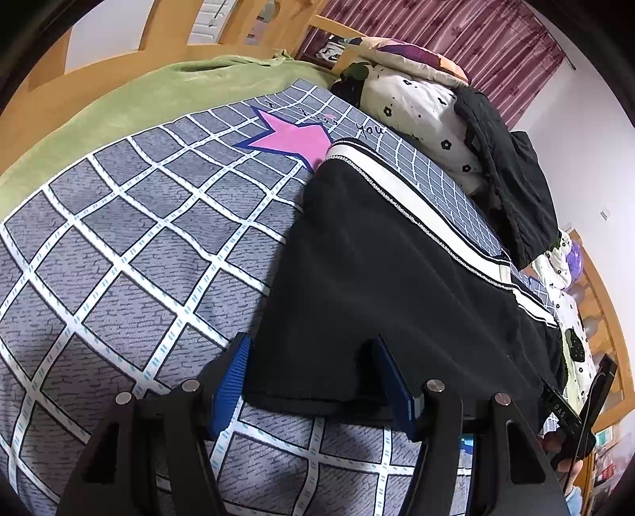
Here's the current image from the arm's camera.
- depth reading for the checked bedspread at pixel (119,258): 9.4 cm
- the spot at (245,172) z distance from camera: 18.3 cm
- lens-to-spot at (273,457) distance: 8.1 cm
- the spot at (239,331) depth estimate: 11.3 cm
